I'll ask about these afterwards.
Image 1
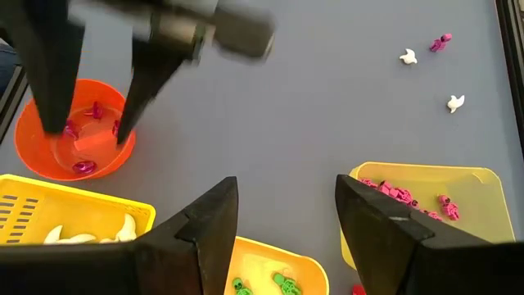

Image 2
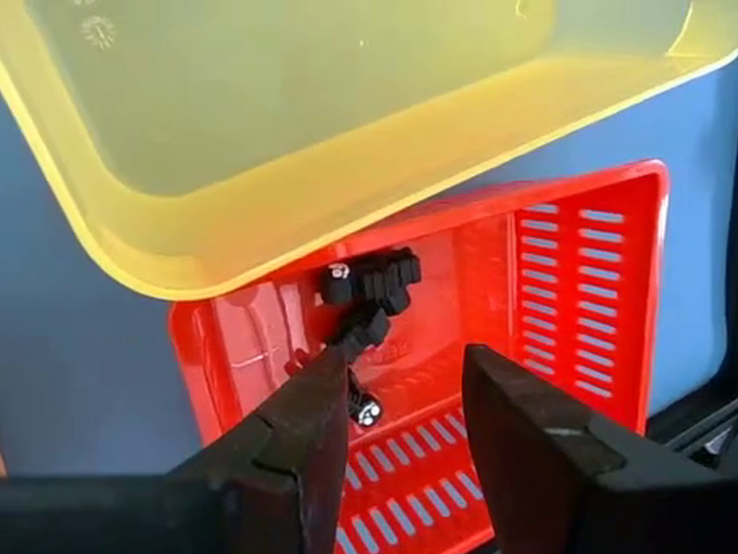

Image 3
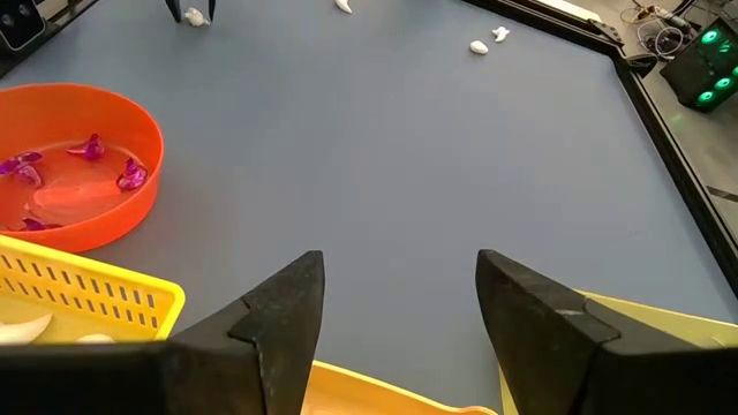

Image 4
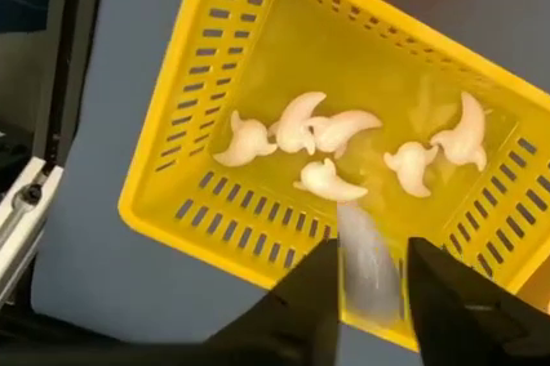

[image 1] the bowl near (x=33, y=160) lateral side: left
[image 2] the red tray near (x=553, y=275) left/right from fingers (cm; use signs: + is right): 6.6
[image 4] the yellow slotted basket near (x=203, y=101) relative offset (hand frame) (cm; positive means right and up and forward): [-6.3, 3.0, 7.3]
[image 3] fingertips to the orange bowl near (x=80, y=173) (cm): 27.0
